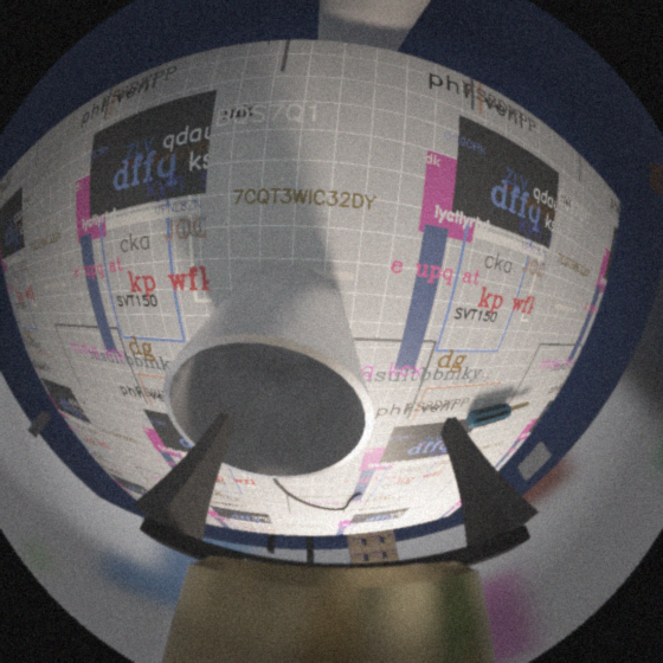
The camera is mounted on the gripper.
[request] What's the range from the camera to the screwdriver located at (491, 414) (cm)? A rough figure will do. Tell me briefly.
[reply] Close to 22 cm.
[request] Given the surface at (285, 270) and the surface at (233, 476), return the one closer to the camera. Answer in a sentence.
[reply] It's the surface at (285, 270).
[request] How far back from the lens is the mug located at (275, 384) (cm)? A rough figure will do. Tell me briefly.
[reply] About 17 cm from the camera.
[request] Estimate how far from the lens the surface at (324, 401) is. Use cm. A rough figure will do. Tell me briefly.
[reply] Approximately 15 cm.
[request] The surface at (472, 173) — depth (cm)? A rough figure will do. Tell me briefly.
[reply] Approximately 12 cm.
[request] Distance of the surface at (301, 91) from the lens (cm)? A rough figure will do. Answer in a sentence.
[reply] The camera is 9 cm from the surface at (301, 91).
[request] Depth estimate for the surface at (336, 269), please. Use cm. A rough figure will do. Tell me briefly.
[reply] Approximately 15 cm.
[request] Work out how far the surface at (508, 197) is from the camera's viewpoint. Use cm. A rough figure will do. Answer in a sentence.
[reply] The camera is 13 cm from the surface at (508, 197).
